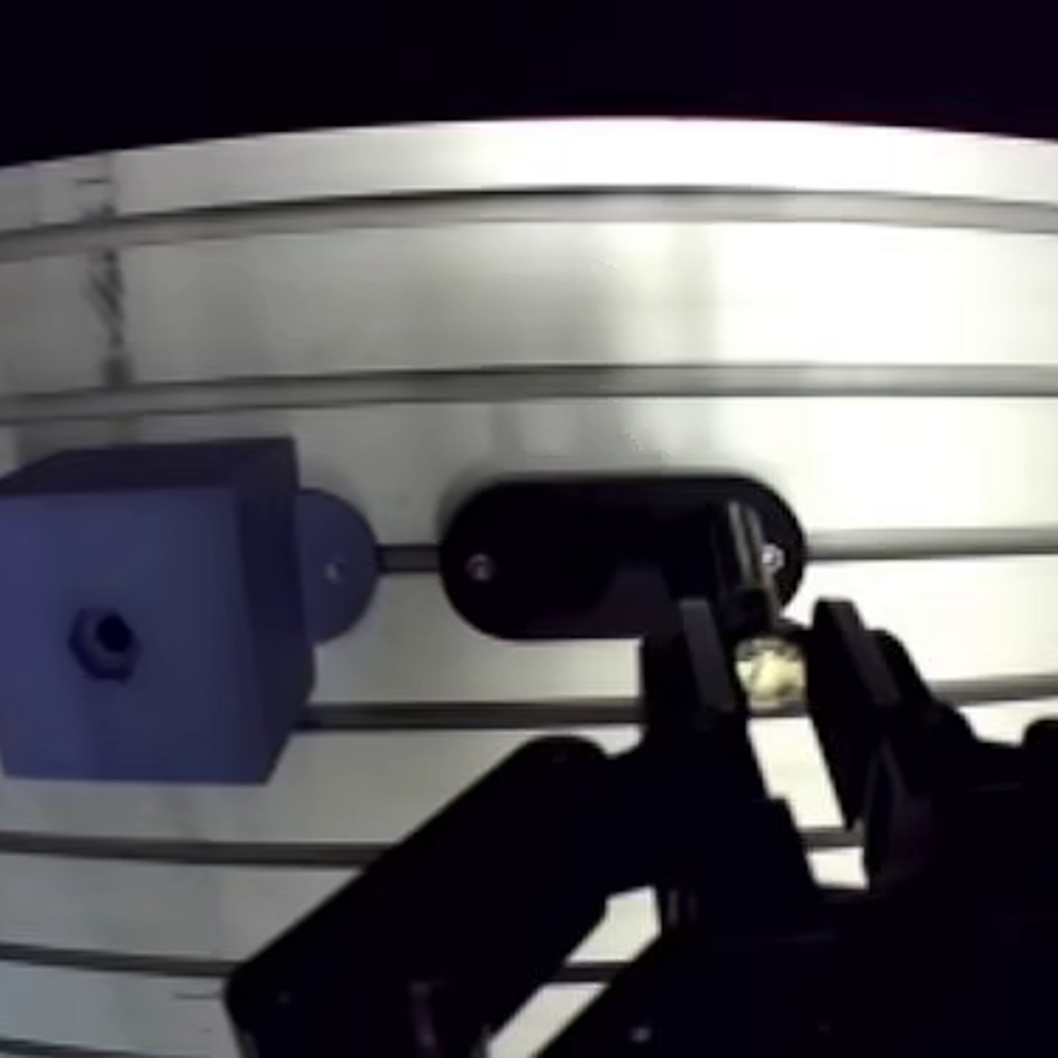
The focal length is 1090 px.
(1) Quick check: width of the black oval holder located at <572, 552>? Measure in centimeters.
Solution: The black oval holder located at <572, 552>: about 4.5 centimetres.
(2) What's the span of the black oval holder located at <572, 552> along its longest direction? Measure in centimeters.
Solution: Best guess, 10.4 centimetres.
(3) Using depth, how far is the black oval holder located at <572, 552> from the blue cube located at <122, 631>? Measure in centimeters.
Solution: The distance is about 12.2 centimetres.
(4) Given the black oval holder located at <572, 552> and the blue cube located at <122, 631>, return the one farther from the camera.
Solution: The black oval holder is more distant.
